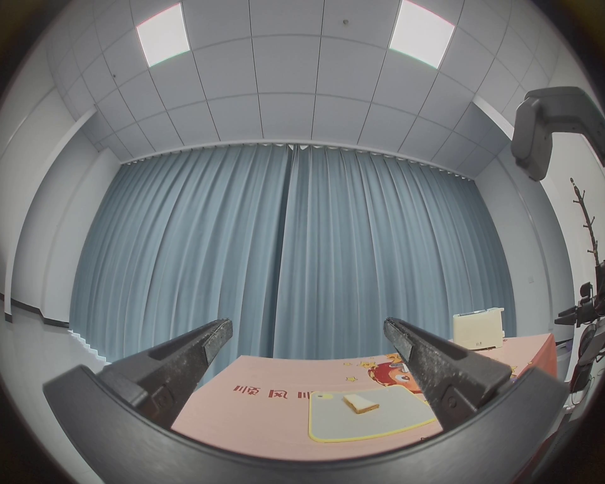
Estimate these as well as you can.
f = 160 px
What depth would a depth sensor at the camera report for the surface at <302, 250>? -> roughly 1.36 m
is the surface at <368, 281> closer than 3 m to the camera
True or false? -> true
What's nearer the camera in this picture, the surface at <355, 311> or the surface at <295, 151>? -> the surface at <355, 311>
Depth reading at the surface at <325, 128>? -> roughly 1.72 m
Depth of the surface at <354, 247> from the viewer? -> roughly 1.39 m
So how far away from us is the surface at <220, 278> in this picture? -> roughly 1.23 m
